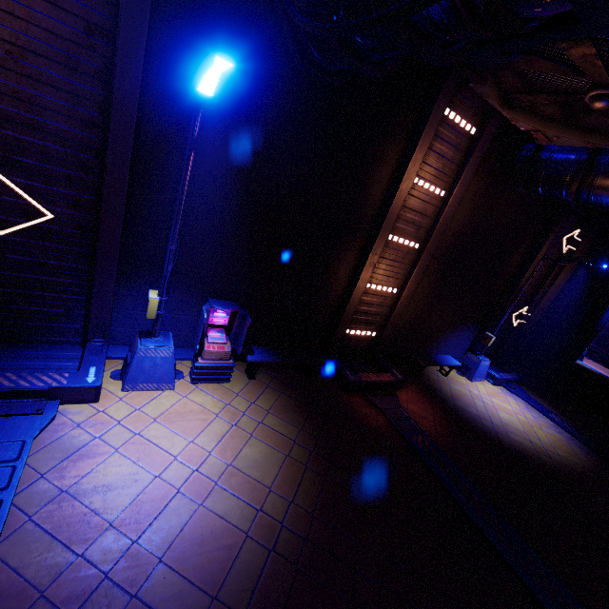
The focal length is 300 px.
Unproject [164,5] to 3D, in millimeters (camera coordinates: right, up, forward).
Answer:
(-2362, 5037, 5125)

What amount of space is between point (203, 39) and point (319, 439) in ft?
27.7

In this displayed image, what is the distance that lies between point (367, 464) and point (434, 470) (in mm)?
1819

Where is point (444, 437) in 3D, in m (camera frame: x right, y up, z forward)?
(4.11, -3.89, 8.92)

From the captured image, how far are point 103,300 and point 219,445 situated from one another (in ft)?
12.9

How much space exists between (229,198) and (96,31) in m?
3.28

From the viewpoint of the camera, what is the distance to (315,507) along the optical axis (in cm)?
559

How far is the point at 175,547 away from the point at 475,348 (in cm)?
1434

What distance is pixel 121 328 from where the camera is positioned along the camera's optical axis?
7.39m

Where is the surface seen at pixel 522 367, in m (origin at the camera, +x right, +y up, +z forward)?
(12.61, -3.65, 17.58)

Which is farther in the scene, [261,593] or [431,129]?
[431,129]

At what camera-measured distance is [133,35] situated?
15.9 ft

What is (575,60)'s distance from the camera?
501cm

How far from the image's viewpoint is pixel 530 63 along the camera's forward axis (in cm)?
577

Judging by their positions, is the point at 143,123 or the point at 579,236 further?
the point at 579,236

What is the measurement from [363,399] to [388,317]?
3.16 metres

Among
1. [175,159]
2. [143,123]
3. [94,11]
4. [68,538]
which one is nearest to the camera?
[68,538]

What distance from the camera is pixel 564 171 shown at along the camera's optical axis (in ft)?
29.3

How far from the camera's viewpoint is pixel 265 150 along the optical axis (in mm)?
6848

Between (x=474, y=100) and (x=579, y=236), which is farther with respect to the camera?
(x=579, y=236)

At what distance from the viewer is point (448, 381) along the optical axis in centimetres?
1250

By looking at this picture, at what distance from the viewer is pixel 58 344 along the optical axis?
6.75 meters

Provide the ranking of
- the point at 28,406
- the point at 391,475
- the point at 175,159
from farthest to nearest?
the point at 391,475
the point at 175,159
the point at 28,406
